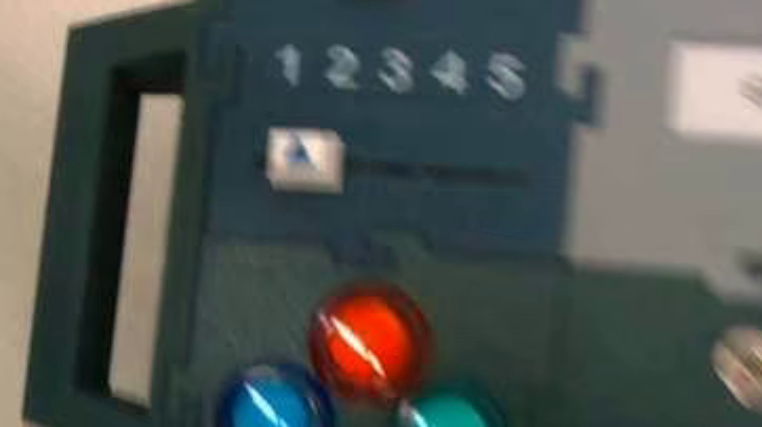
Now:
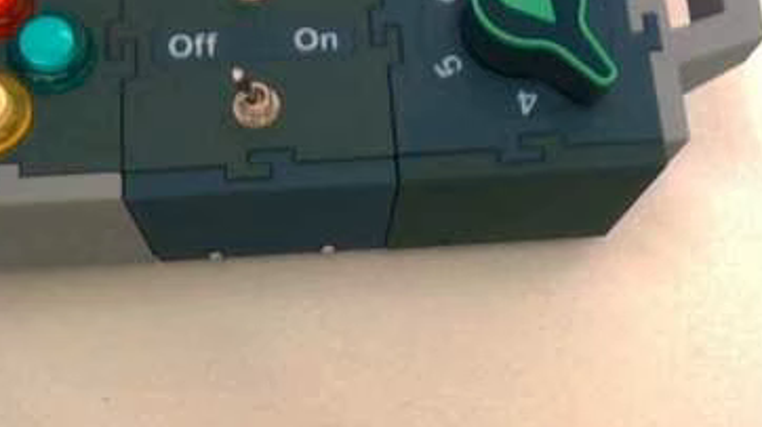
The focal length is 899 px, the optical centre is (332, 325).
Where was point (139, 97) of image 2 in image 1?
out of view
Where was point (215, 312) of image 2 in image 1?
out of view
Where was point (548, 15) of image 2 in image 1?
out of view
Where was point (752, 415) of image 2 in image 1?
out of view
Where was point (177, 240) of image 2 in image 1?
out of view
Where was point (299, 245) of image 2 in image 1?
out of view
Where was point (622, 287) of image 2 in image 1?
out of view
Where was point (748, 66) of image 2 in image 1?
out of view
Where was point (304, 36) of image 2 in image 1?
out of view
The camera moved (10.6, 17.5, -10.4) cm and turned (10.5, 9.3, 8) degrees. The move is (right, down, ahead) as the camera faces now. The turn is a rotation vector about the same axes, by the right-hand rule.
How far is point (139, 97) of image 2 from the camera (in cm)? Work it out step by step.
In image 1: out of view, so can't triangulate
Depth by eye ≈ 33.3 cm
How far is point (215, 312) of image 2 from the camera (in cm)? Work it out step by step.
In image 1: out of view, so can't triangulate
Depth by eye ≈ 40.4 cm
